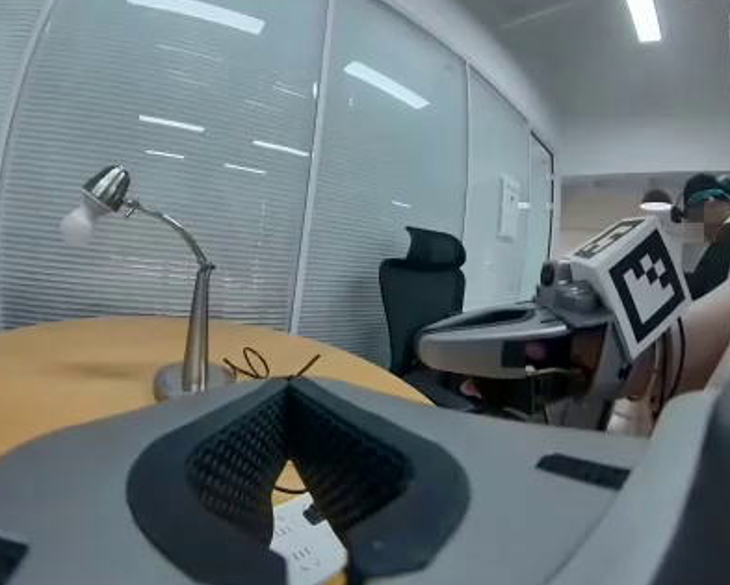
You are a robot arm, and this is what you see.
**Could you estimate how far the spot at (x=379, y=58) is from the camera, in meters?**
Close to 1.103 m.

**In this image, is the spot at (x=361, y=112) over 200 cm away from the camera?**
nope

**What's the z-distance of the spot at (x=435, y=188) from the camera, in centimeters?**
149.4 cm.

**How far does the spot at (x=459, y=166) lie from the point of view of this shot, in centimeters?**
Maybe 161.3 cm.

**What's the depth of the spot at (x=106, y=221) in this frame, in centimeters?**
Around 58.7 cm.

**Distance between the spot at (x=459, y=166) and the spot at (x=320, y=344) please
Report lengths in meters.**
Looks like 1.385 m.

